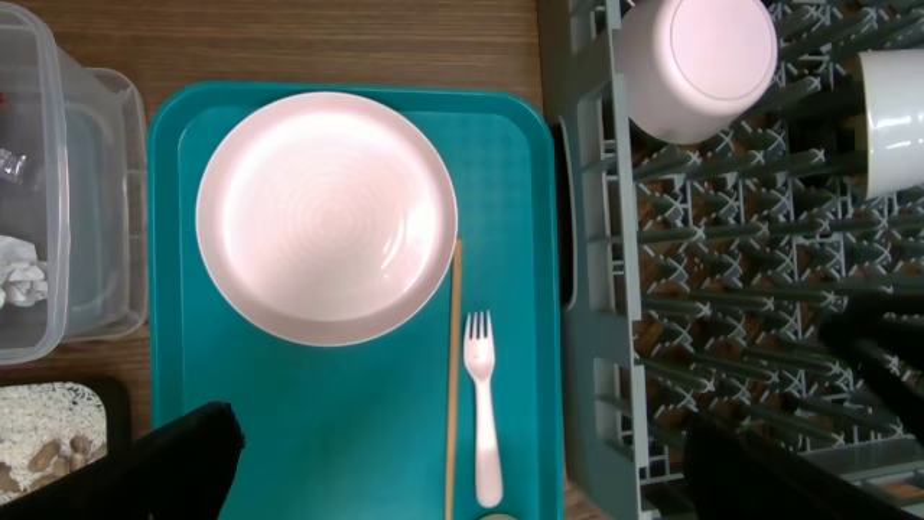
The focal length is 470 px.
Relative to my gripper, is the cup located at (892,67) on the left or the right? I'm going with right.
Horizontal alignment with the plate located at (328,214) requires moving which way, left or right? The answer is left.
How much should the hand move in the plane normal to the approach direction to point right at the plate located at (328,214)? It's 10.3 cm to the left and 5.4 cm down in the gripper's frame.
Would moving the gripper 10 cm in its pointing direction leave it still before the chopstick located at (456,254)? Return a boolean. True
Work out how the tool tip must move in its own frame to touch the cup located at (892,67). Using the gripper's own axes, the move from the fingertips to the cup located at (892,67) is 30.8 cm to the right, 5.0 cm up and 29.1 cm forward.
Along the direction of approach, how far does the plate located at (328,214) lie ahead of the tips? Looks like 26.8 cm.
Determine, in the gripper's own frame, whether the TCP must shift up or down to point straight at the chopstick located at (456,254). It's down.
